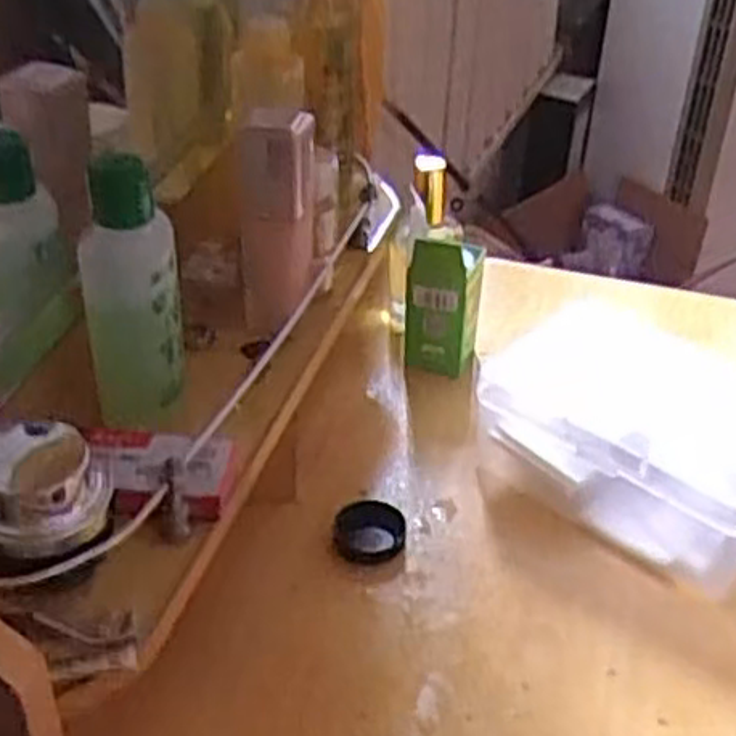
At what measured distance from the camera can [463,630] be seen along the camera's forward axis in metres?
0.533

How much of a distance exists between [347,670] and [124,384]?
6.70 inches

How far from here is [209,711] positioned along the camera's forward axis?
476 millimetres

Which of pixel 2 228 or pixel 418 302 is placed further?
pixel 418 302

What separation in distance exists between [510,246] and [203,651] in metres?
1.134

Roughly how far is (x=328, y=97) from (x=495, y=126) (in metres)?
0.914

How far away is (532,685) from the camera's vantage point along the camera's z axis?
50.9 cm

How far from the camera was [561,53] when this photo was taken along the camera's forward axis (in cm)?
169.7

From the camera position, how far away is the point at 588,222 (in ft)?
5.769

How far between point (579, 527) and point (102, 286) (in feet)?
0.982

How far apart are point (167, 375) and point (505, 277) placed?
0.375 metres

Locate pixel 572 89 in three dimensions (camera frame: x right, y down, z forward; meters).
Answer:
(0.333, -0.452, 1.753)

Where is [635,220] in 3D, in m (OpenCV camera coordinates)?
(0.437, -0.240, 1.744)

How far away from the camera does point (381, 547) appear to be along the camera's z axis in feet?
1.878

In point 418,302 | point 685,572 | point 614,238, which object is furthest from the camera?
point 614,238

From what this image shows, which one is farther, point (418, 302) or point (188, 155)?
point (418, 302)

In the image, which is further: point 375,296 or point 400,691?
point 375,296

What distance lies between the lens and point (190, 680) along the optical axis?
0.484 meters

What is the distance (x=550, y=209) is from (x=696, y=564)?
1.252 m

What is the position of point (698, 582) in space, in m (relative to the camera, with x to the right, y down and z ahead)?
(0.175, 0.114, 0.554)

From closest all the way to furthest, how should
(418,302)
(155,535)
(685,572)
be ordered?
(155,535)
(685,572)
(418,302)

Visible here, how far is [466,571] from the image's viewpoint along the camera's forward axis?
56.8cm

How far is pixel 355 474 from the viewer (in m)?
0.677
